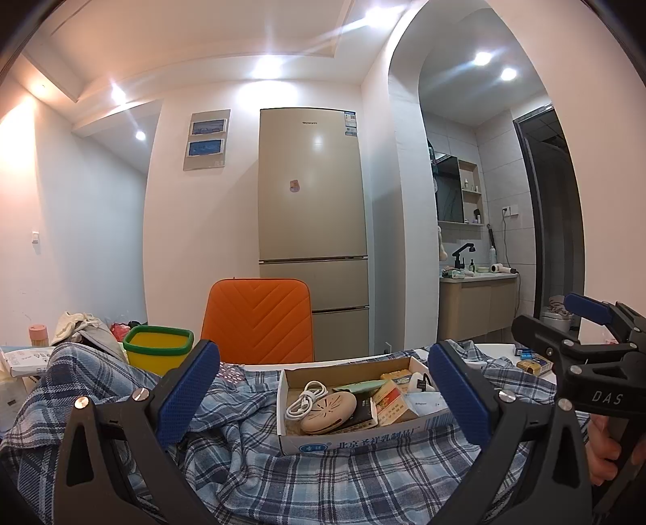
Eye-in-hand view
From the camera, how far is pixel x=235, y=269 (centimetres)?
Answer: 159
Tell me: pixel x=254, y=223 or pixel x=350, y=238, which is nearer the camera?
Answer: pixel x=350, y=238
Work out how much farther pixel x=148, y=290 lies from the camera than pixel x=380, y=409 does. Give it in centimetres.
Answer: 120
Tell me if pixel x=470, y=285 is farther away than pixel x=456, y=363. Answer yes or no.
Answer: Yes
